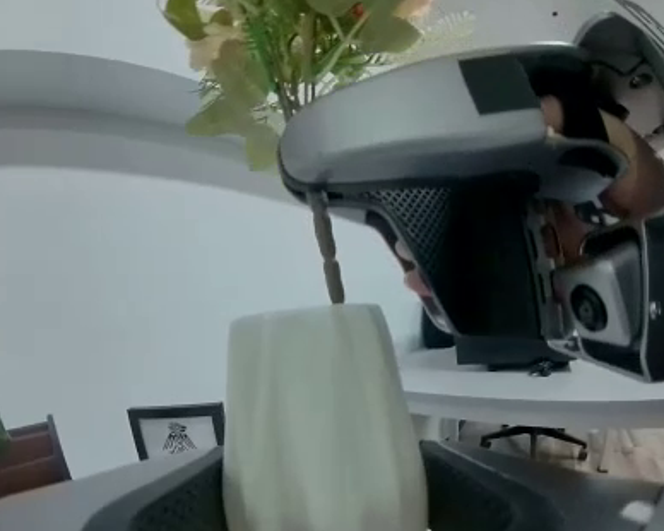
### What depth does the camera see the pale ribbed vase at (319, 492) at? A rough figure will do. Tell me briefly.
Depth: 5cm.

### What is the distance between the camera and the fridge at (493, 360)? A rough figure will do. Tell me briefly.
I don't see any fridge in this image.

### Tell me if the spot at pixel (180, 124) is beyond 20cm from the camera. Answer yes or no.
Yes

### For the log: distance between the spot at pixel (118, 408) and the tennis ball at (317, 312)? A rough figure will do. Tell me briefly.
I don't see any tennis ball in this image.

